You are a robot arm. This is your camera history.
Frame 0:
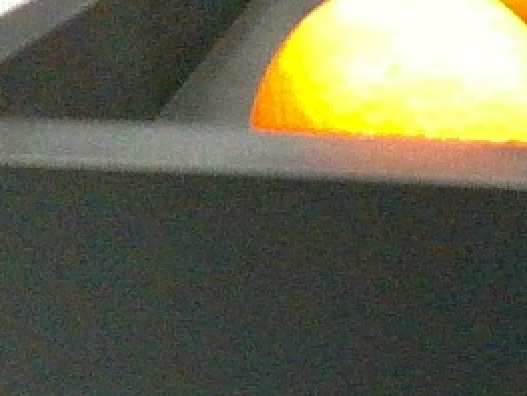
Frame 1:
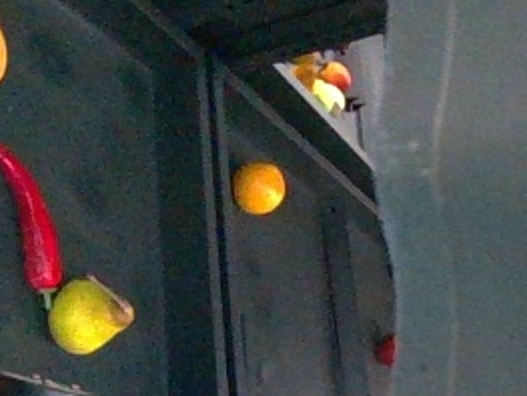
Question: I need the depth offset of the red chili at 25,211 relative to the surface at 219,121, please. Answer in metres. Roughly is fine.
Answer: -0.34

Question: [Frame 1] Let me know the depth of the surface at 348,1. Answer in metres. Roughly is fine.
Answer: 1.07

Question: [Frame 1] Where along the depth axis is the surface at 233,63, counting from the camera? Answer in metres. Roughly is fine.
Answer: 1.17

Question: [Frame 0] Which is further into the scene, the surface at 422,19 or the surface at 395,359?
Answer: surface at 422,19

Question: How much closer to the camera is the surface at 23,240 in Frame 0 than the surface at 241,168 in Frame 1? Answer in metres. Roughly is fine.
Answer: 1.09

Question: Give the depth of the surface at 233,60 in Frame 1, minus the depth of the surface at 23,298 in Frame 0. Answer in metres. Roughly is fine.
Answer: 0.99

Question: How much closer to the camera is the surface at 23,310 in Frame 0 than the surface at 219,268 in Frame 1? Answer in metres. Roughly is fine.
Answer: 0.83

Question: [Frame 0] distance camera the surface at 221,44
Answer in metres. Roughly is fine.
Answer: 0.47

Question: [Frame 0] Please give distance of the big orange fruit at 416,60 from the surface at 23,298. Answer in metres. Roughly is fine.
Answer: 0.11

